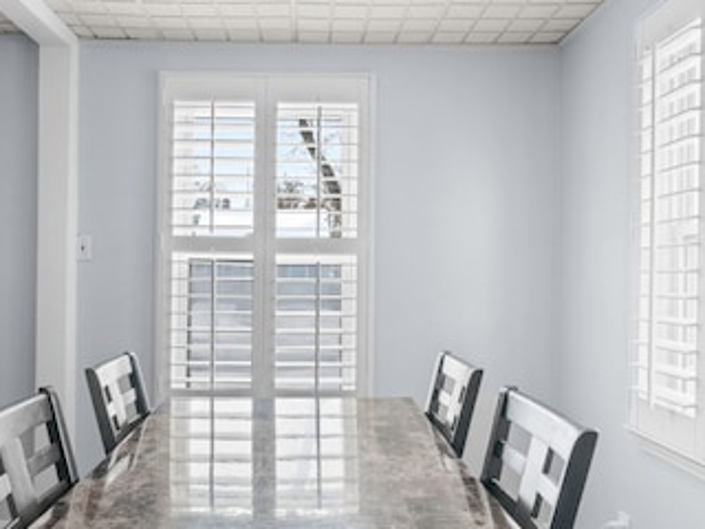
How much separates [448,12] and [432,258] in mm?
1094

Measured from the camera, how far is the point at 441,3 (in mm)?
3165

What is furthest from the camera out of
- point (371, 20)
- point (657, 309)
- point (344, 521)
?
point (371, 20)

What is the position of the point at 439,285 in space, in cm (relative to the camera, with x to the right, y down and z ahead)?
(40, 10, 372)

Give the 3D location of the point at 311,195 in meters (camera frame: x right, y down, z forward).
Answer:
(-0.19, -0.32, 3.69)

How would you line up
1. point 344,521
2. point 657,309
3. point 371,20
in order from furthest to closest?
point 371,20 → point 657,309 → point 344,521

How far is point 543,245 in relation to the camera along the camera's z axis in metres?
3.73

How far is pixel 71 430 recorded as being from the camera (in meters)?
3.57

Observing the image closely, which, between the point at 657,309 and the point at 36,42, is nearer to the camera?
the point at 657,309

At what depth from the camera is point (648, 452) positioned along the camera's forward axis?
8.87 feet

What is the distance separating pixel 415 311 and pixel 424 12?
132cm

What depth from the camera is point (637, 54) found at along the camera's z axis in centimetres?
285

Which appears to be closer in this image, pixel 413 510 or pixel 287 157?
pixel 413 510

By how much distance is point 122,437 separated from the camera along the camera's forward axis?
2.08 m

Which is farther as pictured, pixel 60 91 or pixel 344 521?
pixel 60 91

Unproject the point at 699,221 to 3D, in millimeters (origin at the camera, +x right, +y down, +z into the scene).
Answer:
(1008, -124, 2346)

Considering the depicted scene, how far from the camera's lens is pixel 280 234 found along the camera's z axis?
12.1ft

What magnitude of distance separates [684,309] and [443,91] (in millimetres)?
1691

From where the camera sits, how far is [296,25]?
343 cm

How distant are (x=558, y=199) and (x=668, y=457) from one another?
1513 mm

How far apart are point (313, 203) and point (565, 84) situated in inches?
50.3

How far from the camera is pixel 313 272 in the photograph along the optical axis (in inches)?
146

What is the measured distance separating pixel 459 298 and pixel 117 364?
6.11 feet
